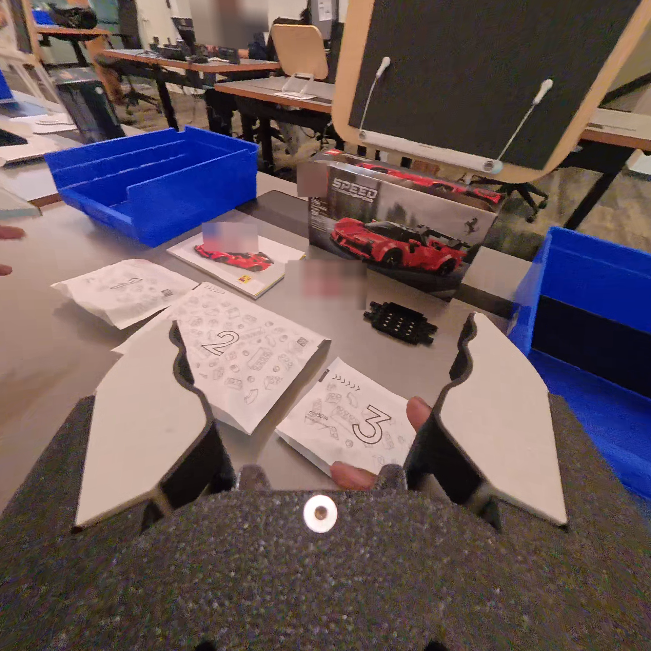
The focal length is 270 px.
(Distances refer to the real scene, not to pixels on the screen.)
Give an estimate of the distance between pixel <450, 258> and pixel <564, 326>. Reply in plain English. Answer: The distance separating pixel <450, 258> and pixel <564, 326> is roughly 152 mm.
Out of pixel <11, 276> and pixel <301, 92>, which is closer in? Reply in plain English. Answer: Of pixel <11, 276> and pixel <301, 92>, the lower depth value goes to pixel <11, 276>.
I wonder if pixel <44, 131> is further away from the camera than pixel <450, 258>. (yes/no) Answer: yes
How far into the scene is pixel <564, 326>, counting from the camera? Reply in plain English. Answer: The z-distance from the camera to pixel <564, 326> is 318 mm.
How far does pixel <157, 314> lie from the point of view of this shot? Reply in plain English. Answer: Seen from the camera, pixel <157, 314> lies at a depth of 359 mm.
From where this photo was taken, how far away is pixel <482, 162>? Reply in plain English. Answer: From the look of it, pixel <482, 162> is 361 mm from the camera.
